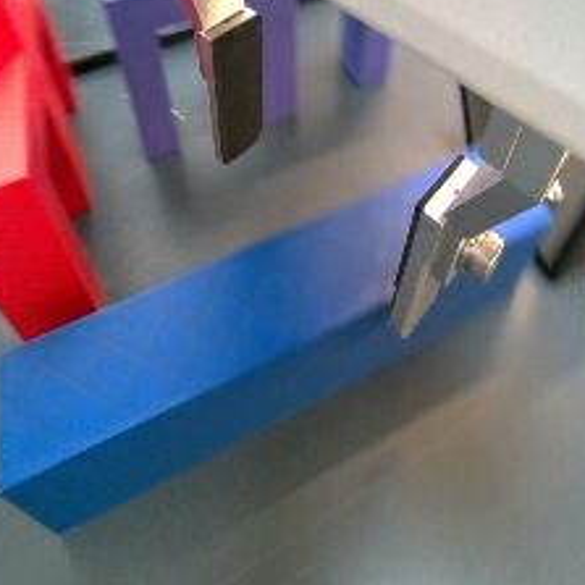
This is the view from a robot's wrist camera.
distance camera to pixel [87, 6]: 0.286 m
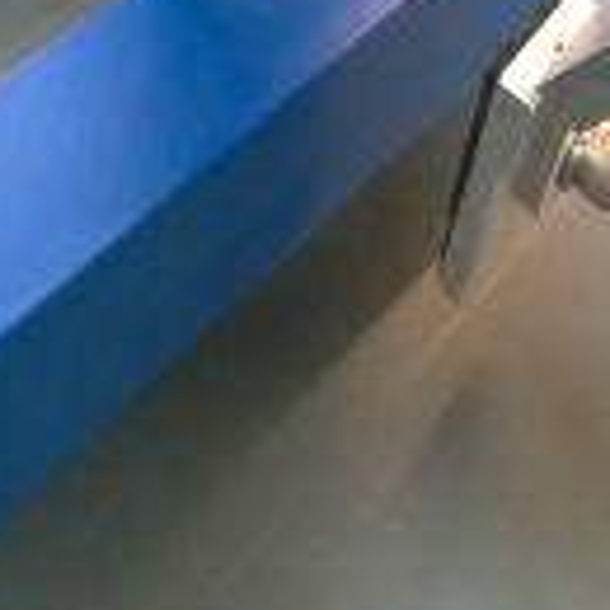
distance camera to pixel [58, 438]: 0.134 m
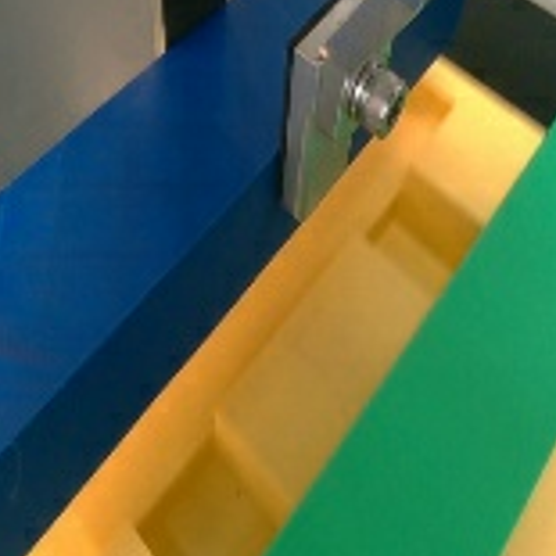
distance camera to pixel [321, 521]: 0.128 m
